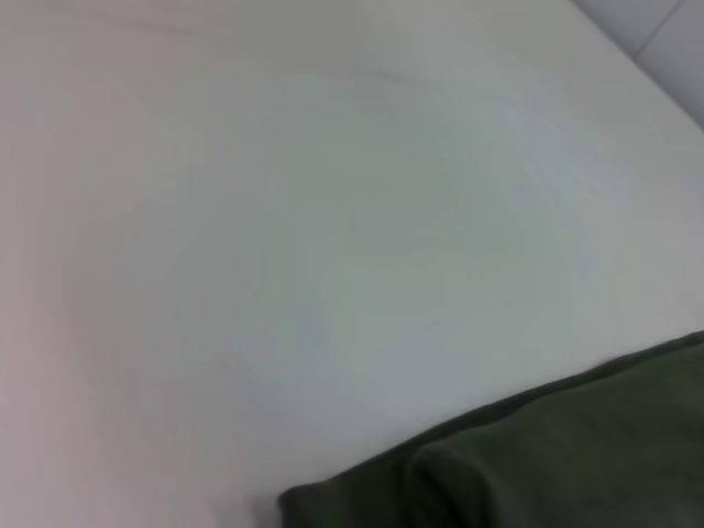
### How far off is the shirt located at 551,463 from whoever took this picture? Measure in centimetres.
27.2

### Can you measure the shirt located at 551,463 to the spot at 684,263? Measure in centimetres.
33.3

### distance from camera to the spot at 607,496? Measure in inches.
10.9

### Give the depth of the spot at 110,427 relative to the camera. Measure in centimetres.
21.0

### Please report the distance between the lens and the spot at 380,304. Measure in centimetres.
31.4

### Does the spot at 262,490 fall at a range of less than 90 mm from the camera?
No.

